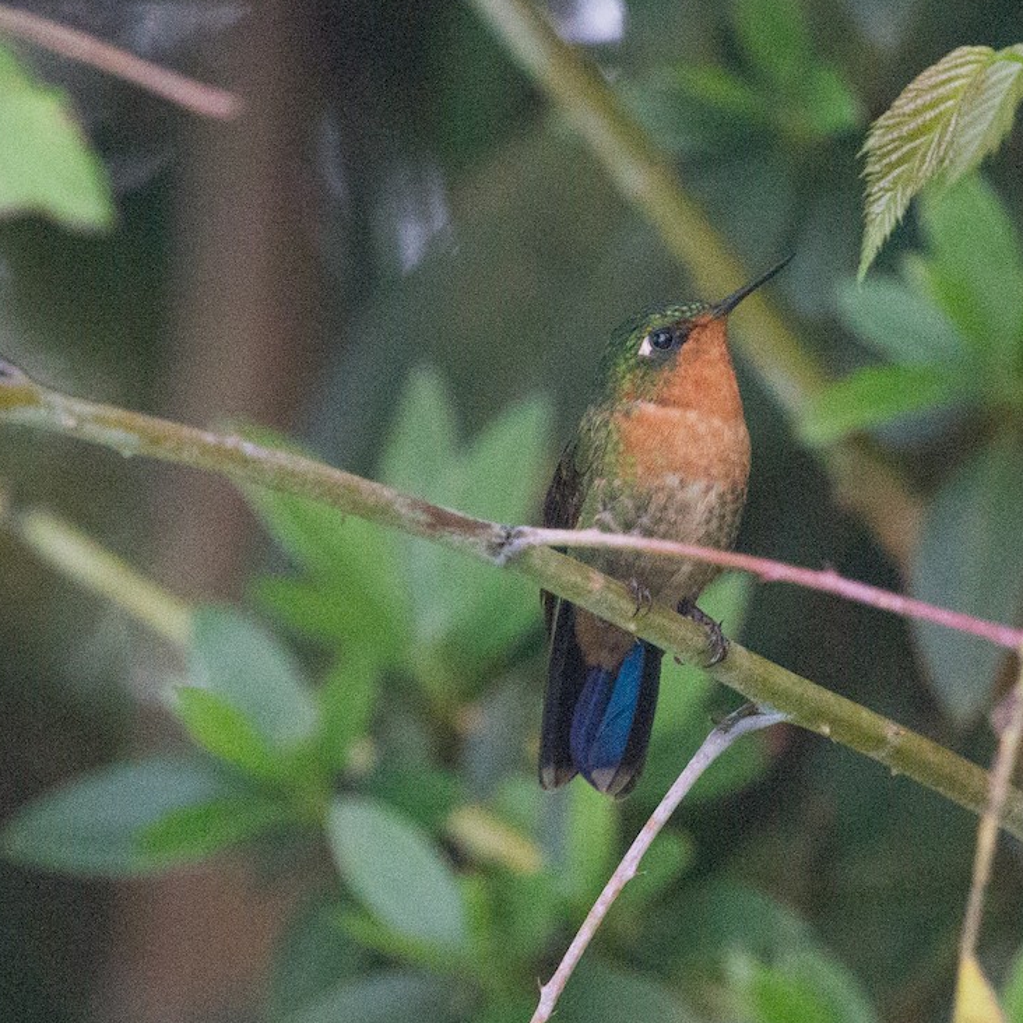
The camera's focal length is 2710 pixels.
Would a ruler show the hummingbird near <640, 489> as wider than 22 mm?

yes

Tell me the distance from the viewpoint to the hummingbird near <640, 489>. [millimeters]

The hummingbird near <640, 489> sits about 530 mm away.

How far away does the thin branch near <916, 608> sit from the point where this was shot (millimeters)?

Its depth is about 407 mm.

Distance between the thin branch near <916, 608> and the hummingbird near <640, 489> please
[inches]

roughly 5.2 in

